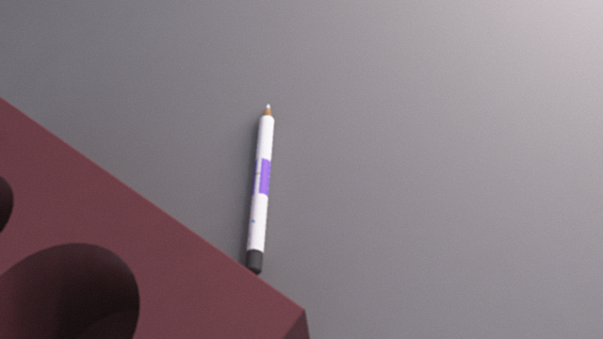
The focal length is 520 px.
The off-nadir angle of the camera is 36 degrees.
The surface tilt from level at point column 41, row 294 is 90 degrees.
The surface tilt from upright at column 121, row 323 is 90 degrees.
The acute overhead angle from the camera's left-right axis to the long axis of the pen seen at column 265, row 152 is 88 degrees.
